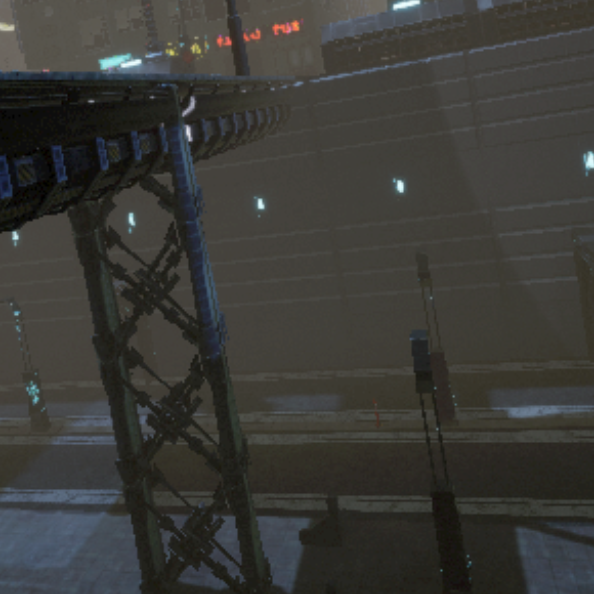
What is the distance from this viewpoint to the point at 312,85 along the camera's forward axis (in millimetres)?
25168

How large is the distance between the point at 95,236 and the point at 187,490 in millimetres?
9961

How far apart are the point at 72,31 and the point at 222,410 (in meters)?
31.5

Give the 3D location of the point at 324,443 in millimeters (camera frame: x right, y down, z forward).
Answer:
(723, 4509, 23441)

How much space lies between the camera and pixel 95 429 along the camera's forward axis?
26.5m

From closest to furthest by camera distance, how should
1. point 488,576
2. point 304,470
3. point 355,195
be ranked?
1. point 488,576
2. point 304,470
3. point 355,195

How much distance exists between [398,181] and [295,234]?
4.64 metres

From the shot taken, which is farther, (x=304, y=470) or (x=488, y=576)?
(x=304, y=470)

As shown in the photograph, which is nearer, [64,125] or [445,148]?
[64,125]

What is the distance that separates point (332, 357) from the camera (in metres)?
28.9

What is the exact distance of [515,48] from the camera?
23.5m

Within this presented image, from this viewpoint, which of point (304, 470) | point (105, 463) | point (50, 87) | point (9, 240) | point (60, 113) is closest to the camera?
point (60, 113)

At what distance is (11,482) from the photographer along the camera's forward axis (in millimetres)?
23498

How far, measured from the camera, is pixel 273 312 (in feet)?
93.6

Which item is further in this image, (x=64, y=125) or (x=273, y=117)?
(x=273, y=117)

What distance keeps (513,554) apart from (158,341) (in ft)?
56.6

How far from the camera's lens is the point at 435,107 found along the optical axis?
81.6 ft

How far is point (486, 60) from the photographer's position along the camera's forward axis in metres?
23.8

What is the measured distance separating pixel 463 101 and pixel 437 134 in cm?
155

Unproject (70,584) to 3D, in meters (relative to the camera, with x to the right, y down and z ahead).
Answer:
(-5.97, 7.18, 18.28)

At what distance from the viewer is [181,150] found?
1371 centimetres

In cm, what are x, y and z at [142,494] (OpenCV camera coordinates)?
(-378, 450, 1657)

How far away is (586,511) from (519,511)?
5.07 feet
